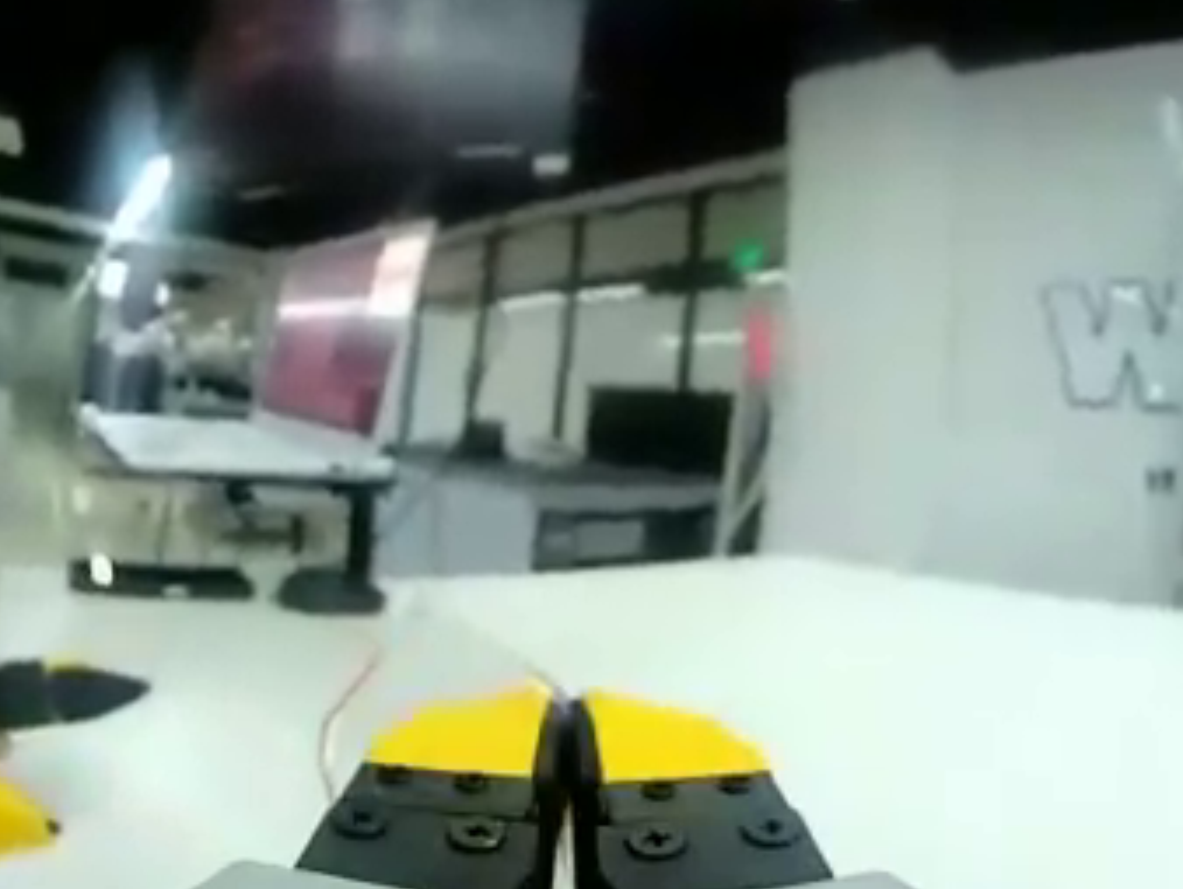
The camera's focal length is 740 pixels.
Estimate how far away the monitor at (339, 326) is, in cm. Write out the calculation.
True size ~ 22.8 cm
Opposite edges: (315, 425), (362, 235)
Apparent size = sqrt((362 - 315)**2 + (425 - 235)**2) = 196 px
Depth = focal length * true size / apparent size = 740 * 22.8 / 196 = 86.1 cm
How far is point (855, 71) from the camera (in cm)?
293.0
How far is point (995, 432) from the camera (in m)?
2.415
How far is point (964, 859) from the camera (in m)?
0.258
